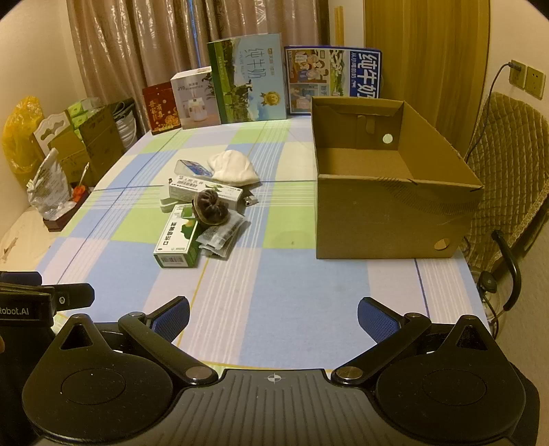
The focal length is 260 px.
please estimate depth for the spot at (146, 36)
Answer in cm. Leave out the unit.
113.3
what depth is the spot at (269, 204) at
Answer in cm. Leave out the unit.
44.5
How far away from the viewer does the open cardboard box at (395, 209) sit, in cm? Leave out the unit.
27.2
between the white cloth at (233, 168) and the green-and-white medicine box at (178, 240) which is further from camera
white cloth
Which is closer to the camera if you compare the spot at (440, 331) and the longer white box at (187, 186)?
spot at (440, 331)
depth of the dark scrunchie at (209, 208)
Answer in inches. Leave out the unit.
14.4
